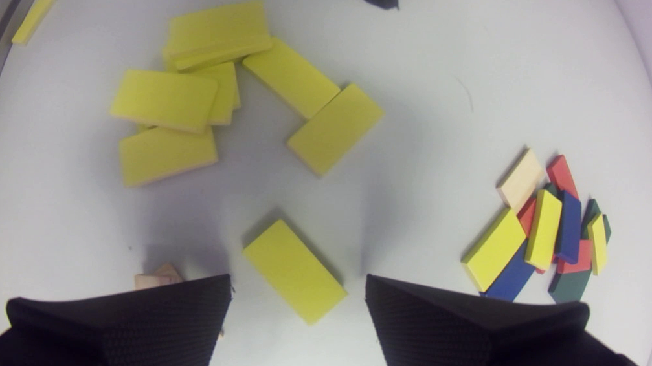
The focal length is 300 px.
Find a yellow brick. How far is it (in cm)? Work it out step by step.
Position in the image: (285, 262)
Edges: (261, 234), (328, 311)
Size in pixels = sqrt((328 - 261)^2 + (311 - 234)^2) = 102 px
Actual size ≈ 4.2 cm
Distance from the camera = focal length * actual size / size in pixels = 300 * 4.2 / 102 = 12.4 cm
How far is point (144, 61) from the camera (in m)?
0.12
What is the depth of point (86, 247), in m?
0.11
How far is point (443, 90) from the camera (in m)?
0.13
